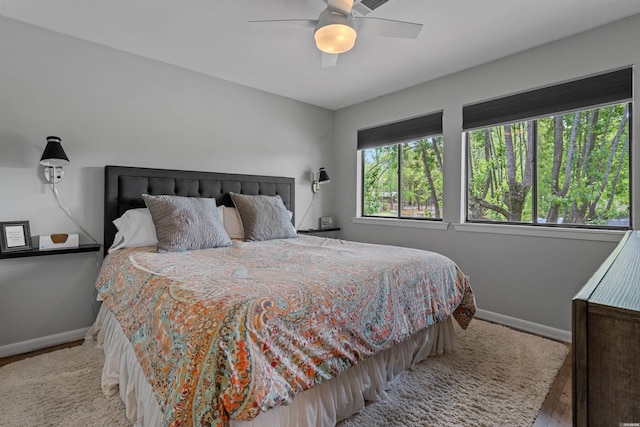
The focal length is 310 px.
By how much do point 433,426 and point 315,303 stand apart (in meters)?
0.91

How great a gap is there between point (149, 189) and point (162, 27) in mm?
1371

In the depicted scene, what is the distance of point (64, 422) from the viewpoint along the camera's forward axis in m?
1.59

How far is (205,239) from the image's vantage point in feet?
8.53

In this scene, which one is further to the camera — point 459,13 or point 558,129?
point 558,129

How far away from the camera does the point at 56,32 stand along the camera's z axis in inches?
99.5

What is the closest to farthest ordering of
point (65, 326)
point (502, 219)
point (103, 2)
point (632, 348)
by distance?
point (632, 348), point (103, 2), point (65, 326), point (502, 219)

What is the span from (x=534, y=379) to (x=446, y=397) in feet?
2.15

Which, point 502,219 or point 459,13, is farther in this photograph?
point 502,219

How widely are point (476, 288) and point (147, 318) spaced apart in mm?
2953

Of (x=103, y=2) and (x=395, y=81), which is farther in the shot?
(x=395, y=81)

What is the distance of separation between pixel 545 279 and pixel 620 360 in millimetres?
2641

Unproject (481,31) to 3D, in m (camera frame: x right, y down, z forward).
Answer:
(1.29, -1.45, 2.50)

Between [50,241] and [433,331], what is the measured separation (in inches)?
117

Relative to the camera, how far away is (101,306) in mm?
2646

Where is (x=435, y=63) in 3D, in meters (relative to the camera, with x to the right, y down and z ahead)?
(1.13, -1.47, 3.08)

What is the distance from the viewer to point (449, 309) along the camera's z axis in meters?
2.18

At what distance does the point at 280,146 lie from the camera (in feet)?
13.4

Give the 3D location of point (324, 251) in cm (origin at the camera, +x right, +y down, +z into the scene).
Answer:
(4, 30, 245)

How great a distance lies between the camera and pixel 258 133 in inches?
151

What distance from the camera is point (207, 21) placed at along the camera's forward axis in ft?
7.77

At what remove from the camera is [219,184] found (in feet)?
11.1

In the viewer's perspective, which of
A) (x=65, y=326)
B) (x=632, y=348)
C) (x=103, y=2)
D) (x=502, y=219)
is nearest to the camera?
(x=632, y=348)
